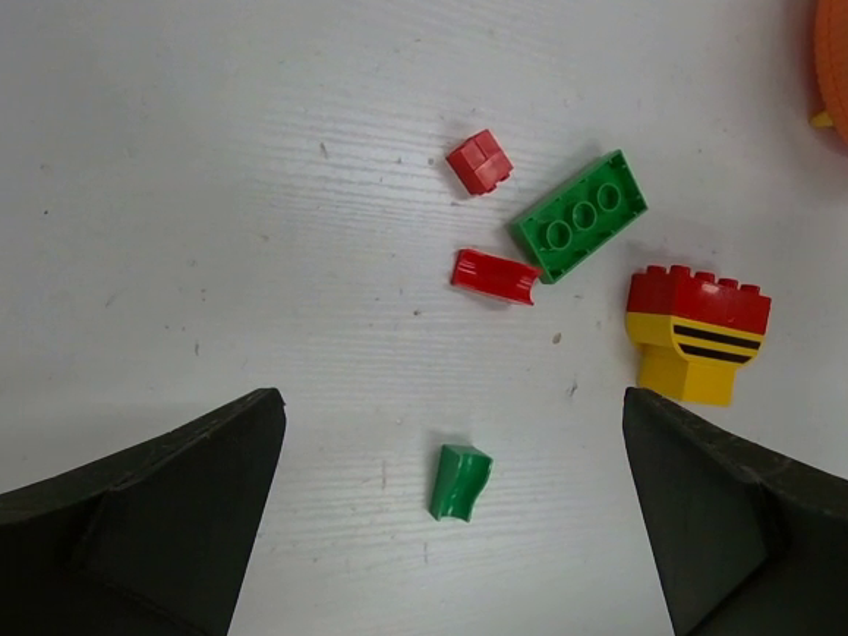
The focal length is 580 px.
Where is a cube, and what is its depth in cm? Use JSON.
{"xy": [479, 161], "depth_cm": 23.1}
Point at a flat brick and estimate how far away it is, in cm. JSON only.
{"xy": [580, 216], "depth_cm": 25.9}
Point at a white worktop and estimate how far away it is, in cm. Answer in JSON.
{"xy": [218, 156], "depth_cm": 20.5}
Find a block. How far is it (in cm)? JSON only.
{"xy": [697, 331], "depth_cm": 26.6}
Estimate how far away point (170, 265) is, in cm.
20.2
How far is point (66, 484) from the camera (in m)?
0.086
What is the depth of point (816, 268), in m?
0.343
